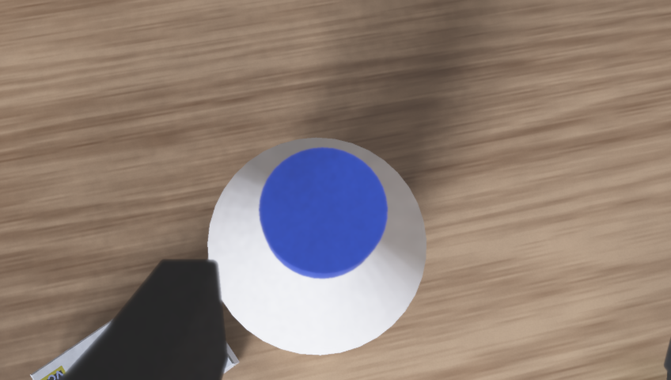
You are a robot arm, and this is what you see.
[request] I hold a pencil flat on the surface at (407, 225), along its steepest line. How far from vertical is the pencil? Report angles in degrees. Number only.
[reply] 34
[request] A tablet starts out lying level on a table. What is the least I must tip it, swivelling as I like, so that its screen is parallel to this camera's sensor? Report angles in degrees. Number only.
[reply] 14
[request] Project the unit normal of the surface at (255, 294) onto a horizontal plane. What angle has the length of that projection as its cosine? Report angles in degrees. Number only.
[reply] 34
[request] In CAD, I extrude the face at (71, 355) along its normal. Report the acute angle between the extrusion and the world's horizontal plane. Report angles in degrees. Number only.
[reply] 89
